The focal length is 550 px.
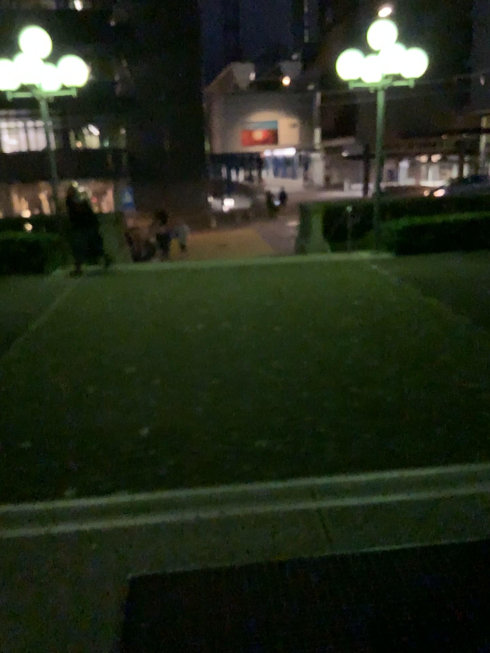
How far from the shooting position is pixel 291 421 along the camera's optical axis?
165 inches

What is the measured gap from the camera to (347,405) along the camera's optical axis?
4406 mm

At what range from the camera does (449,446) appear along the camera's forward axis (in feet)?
12.0

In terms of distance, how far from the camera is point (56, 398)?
4723 mm

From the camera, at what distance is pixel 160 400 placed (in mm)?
4648

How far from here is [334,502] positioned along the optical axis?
2.51 metres

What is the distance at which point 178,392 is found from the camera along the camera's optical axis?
15.7 feet

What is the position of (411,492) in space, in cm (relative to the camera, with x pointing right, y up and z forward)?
(78, -80, 257)

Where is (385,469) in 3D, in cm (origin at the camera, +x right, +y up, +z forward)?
(87, -92, 341)

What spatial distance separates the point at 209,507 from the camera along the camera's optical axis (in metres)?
2.50

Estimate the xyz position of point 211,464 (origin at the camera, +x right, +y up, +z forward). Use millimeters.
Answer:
(-210, -951, 3631)

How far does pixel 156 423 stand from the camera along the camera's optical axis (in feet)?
14.0

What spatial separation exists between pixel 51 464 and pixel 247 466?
131 centimetres

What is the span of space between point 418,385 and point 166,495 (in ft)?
9.14
